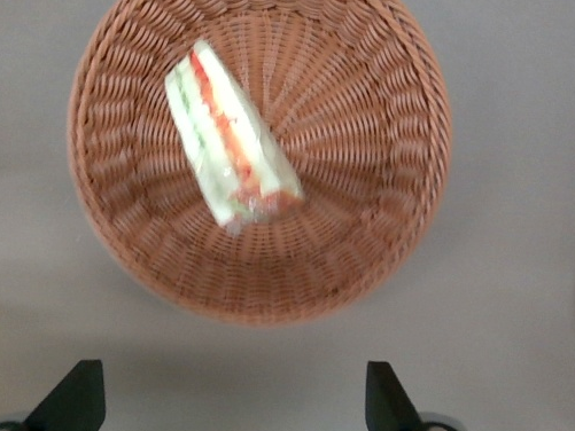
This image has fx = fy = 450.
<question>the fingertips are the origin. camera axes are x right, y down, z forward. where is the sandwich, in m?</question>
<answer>[-0.016, -0.108, 0.125]</answer>
